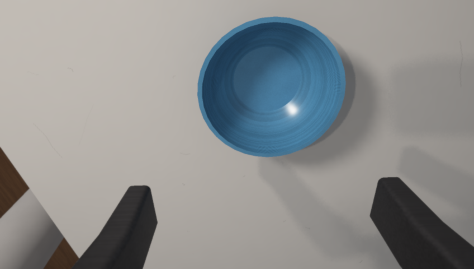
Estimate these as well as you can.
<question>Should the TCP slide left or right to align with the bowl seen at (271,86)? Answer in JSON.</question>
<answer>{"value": "right"}</answer>
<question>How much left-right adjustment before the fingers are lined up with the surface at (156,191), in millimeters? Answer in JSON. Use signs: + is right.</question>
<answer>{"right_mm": -85}</answer>
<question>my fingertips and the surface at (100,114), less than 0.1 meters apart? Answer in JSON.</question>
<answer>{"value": false}</answer>
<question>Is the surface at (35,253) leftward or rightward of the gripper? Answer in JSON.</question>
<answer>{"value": "left"}</answer>
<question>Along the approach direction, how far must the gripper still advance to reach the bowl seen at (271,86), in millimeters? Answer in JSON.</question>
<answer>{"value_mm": 117}</answer>
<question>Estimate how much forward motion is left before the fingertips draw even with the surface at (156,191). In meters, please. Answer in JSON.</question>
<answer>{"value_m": 0.126}</answer>
